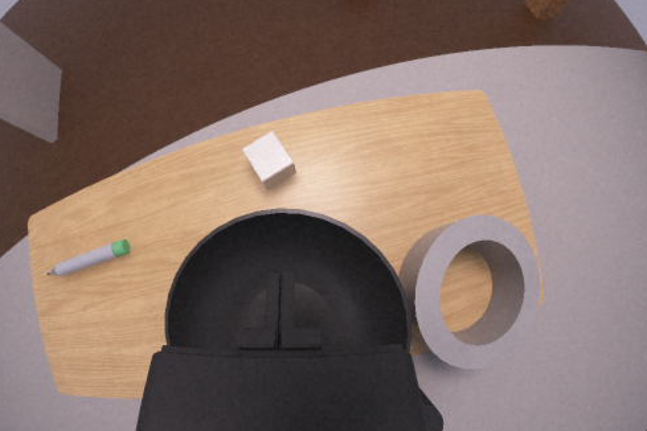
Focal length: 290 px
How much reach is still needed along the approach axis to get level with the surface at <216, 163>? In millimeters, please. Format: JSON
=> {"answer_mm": 128}
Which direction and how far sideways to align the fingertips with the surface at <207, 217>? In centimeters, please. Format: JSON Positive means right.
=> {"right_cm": -6.9}
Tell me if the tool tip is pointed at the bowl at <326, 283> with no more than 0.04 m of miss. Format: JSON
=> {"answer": false}
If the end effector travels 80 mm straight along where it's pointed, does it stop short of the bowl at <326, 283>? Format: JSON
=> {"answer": false}
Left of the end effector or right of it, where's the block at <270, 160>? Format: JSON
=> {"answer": "left"}
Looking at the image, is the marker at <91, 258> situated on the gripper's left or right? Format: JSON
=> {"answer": "left"}
